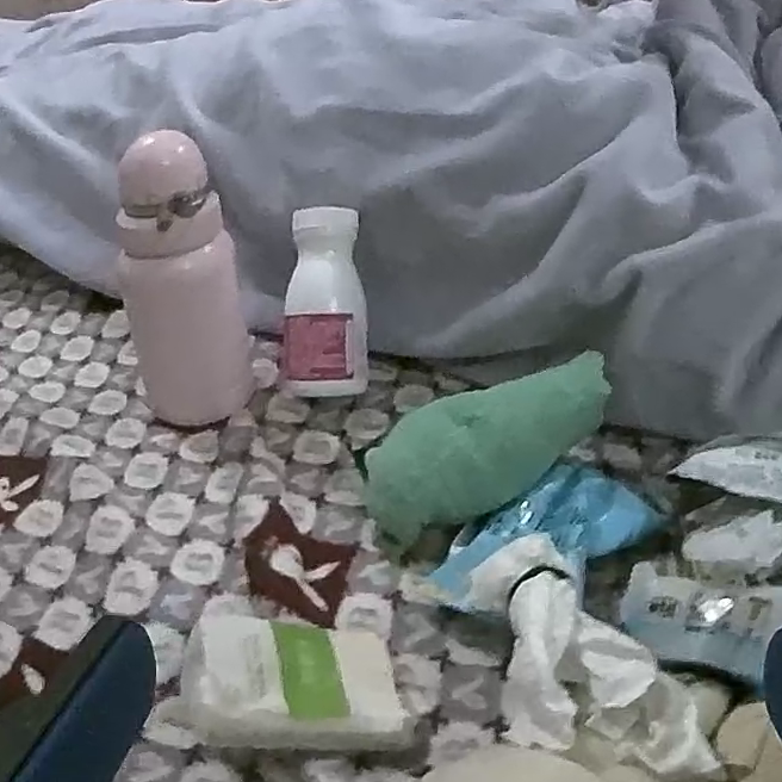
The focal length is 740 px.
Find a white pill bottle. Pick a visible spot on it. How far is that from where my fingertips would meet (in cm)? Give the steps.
Where the fingertips would meet: pixel (457, 619), depth ~ 13.1 cm
White pill bottle: pixel (327, 335), depth ~ 40.3 cm
Ahead = object depth - fingertip depth = 40.3 - 13.1 = 27.2 cm
Right of the fingertips ~ -7.3 cm
Down from the fingertips ~ -8.6 cm
Straight-line distance = sqrt(ahead**2 + right**2 + down**2) = sqrt(27.2**2 + (-7.3)**2 + (-8.6)**2) = 29.4 cm
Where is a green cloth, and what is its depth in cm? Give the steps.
Position in the image: (466, 453)
Edges: (366, 489), (602, 411)
Size in pixels = sqrt((602 - 366)**2 + (489 - 411)**2) = 249 px
True size ~ 11.5 cm
Distance from the camera = focal length * true size / size in pixels = 740 * 11.5 / 249 = 34.2 cm
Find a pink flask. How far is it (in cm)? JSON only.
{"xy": [174, 249], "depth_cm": 34.7}
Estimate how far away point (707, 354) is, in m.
0.35
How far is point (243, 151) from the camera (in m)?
0.44
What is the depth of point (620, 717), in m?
0.23
